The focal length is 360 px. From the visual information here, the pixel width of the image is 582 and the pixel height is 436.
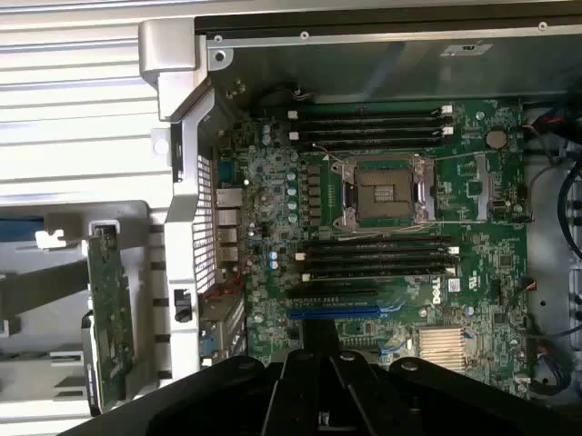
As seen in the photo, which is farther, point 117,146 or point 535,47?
point 117,146

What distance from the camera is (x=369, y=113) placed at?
35.4 centimetres

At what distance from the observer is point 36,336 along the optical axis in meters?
0.377

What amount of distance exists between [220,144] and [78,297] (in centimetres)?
22.4

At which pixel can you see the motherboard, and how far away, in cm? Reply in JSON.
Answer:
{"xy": [473, 191], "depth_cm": 35.4}

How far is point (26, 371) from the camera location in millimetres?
377

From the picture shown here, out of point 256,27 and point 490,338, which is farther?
point 490,338

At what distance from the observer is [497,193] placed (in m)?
0.353

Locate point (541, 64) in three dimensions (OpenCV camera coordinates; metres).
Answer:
(0.192, -0.121, 0.270)

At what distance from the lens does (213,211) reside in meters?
0.322

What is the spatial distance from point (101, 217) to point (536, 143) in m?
0.454

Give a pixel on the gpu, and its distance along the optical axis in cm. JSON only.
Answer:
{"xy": [110, 318], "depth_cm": 31.8}

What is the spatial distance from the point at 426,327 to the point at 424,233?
9.4cm

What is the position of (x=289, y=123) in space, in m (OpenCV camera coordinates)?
(-0.001, -0.096, 0.349)

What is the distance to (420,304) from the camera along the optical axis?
35.7 cm

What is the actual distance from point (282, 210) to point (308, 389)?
275 millimetres

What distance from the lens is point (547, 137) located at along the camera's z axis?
36.2 centimetres

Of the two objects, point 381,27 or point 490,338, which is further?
point 490,338

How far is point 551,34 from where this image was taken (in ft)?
0.684
